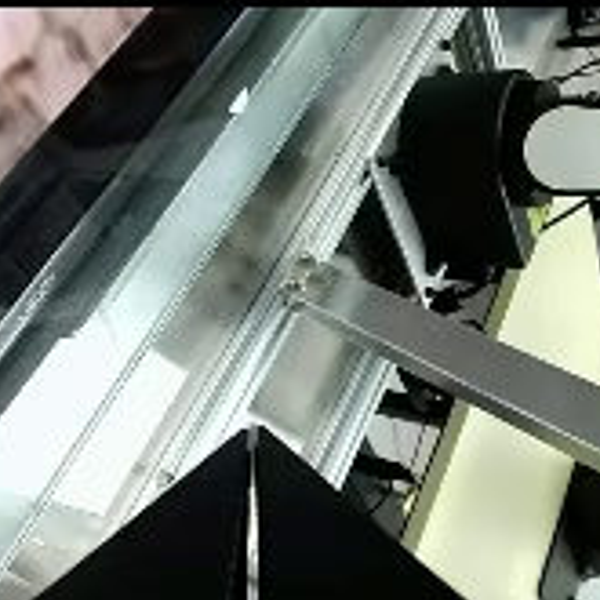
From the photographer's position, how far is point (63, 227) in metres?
0.403

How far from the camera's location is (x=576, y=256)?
91.8 centimetres

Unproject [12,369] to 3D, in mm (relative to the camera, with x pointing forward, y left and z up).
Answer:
(376, 126, -30)

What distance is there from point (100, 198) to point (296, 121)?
0.148m

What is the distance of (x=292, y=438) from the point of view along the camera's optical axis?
1.840ft

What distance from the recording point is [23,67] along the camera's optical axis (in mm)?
372

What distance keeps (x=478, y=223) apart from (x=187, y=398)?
255 millimetres

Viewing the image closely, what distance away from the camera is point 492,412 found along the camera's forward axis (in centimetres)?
41.8

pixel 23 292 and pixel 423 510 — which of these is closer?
pixel 23 292

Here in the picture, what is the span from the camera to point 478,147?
57.1 centimetres

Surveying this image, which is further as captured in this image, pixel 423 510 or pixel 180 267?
pixel 423 510

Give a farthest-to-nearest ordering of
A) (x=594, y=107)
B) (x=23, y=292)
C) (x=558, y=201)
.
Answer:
1. (x=558, y=201)
2. (x=594, y=107)
3. (x=23, y=292)

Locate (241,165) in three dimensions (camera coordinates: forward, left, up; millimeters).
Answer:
(482, 32, 74)

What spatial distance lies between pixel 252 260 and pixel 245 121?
0.080 metres

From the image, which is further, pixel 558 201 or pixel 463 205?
pixel 558 201

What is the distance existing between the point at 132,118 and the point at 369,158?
0.607 feet

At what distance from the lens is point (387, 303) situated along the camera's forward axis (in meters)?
0.478

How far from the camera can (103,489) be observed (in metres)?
0.416

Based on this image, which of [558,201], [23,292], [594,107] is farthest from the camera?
[558,201]

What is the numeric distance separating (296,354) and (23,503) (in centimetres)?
41.1

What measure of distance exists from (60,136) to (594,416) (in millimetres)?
270

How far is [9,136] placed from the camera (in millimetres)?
371

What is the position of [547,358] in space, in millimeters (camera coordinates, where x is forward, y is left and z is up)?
(874, -243, -58)
